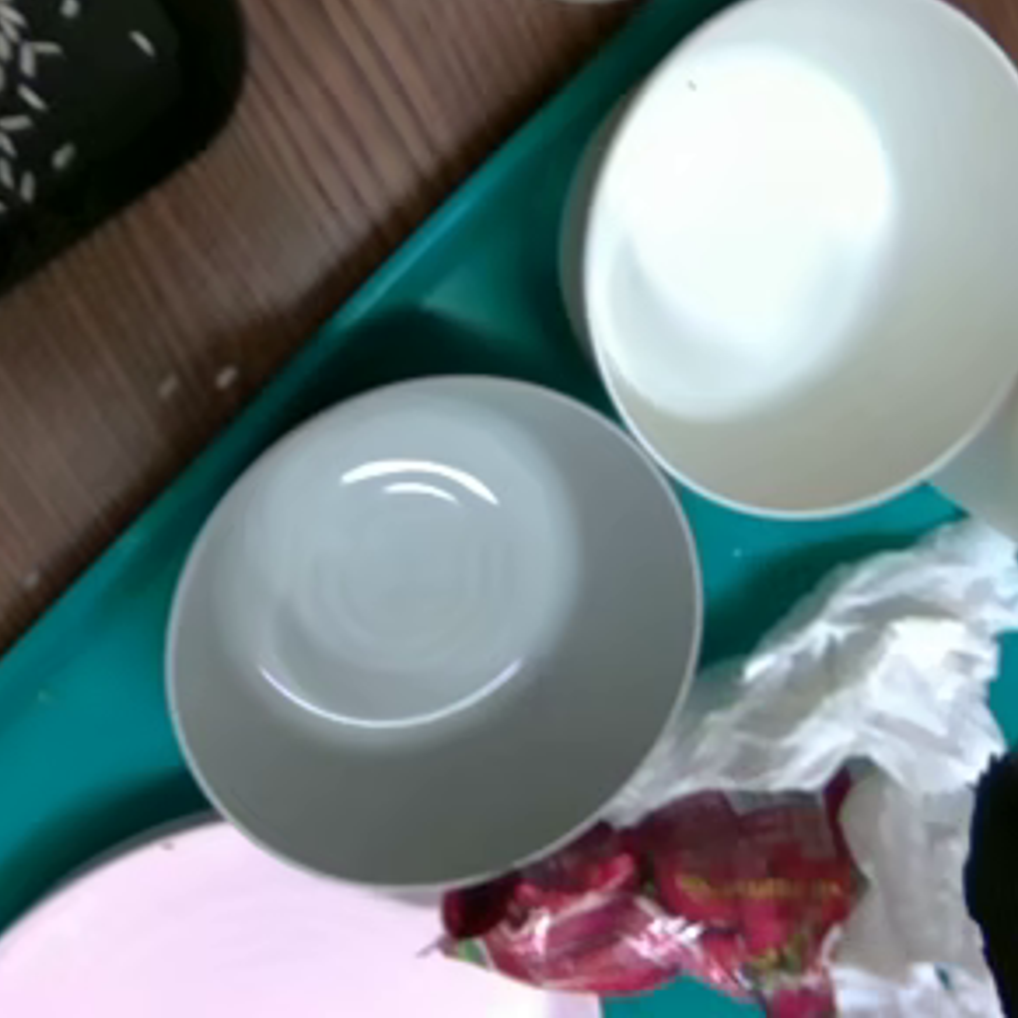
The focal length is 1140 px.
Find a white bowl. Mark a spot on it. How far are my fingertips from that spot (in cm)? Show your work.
Where the fingertips would meet: pixel (422, 792), depth ≈ 9.5 cm
White bowl: pixel (435, 634), depth ≈ 29.4 cm
Ahead = object depth - fingertip depth = 29.4 - 9.5 = 19.9 cm
Right of the fingertips ≈ 0.1 cm
Down from the fingertips ≈ 2.9 cm
Distance = sqrt(ahead^2 + right^2 + down^2) = sqrt(19.9^2 + 0.1^2 + 2.9^2) = 20.1 cm
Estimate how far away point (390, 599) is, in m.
0.288
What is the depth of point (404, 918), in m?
0.314
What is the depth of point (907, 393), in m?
0.286
